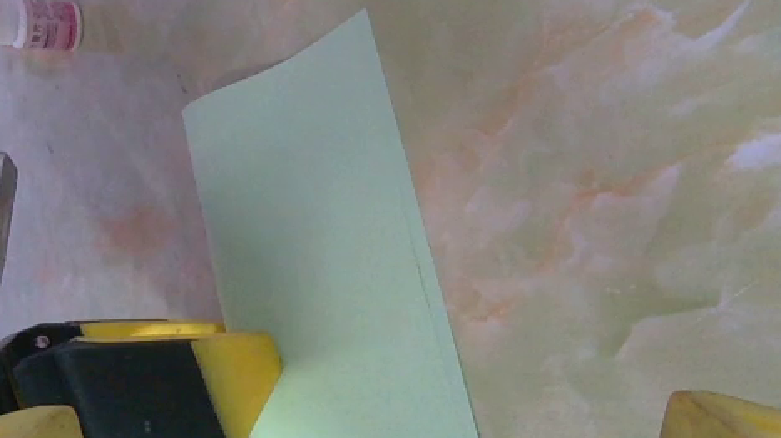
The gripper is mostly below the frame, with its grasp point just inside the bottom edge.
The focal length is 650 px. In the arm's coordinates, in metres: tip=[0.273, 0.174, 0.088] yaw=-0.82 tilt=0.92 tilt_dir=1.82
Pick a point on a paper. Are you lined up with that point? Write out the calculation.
Paper: pixel (321, 259)
Spot straight below the gripper: (632, 327)
Gap right in the image: about -0.108 m
Gap up in the image: about 0.004 m
Image right, in the arm's axes = (cos(yaw), sin(yaw)) = (cos(-0.82), sin(-0.82)) = (0.682, -0.731)
Image up, in the arm's axes = (-sin(yaw), cos(yaw)) = (0.731, 0.682)
Move = gap right * image right + gap up * image up = -0.108 * (0.682, -0.731) + 0.004 * (0.731, 0.682) = (-0.071, 0.082) m
Goal = tip + move = (0.273, 0.174) + (-0.071, 0.082) = (0.202, 0.256) m
Length of the move = sqrt((-0.071)^2 + 0.082^2) = 0.108 m
Lined up (within 0.02 m)? 0.108 >= 0.02, so no
